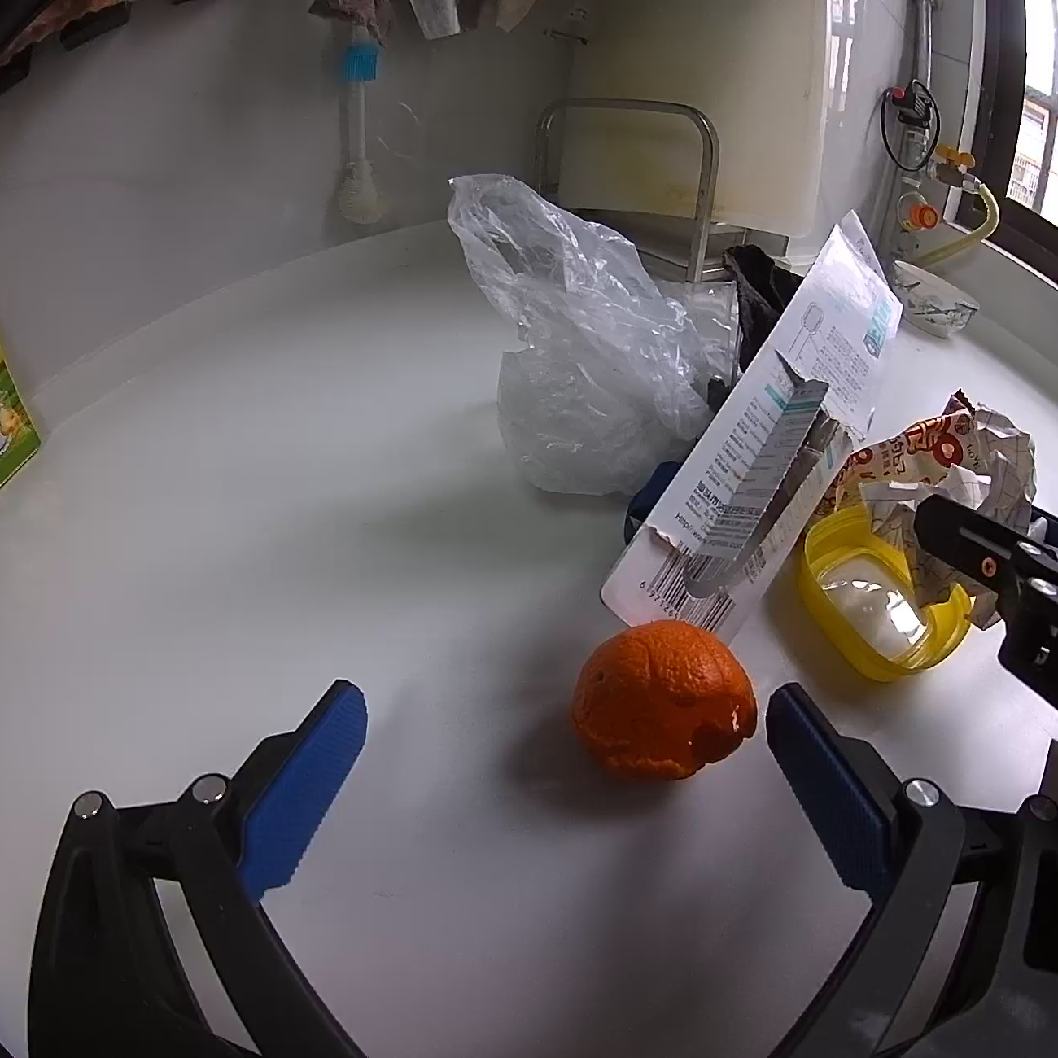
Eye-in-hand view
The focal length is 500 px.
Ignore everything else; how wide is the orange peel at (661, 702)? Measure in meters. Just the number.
0.041

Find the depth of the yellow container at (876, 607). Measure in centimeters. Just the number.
17.0

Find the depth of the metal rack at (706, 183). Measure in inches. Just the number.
12.0

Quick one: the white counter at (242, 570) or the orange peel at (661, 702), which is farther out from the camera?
white counter

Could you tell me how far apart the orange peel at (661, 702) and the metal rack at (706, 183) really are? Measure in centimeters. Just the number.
38.5

